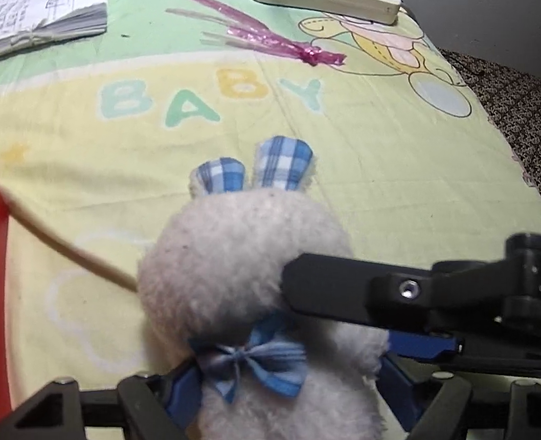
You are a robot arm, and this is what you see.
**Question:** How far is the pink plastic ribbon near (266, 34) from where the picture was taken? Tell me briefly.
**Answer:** Looking through the camera, the pink plastic ribbon near (266, 34) is about 30.9 centimetres away.

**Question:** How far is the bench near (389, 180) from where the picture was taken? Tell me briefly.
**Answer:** Looking through the camera, the bench near (389, 180) is about 23.9 centimetres away.

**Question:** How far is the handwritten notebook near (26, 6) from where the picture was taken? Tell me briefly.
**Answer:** Looking through the camera, the handwritten notebook near (26, 6) is about 26.7 centimetres away.

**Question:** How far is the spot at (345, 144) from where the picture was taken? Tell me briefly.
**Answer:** Looking through the camera, the spot at (345, 144) is about 24.9 centimetres away.

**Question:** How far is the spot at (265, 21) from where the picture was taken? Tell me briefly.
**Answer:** Looking through the camera, the spot at (265, 21) is about 32.5 centimetres away.

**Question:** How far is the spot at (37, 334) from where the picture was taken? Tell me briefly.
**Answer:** Looking through the camera, the spot at (37, 334) is about 14.6 centimetres away.

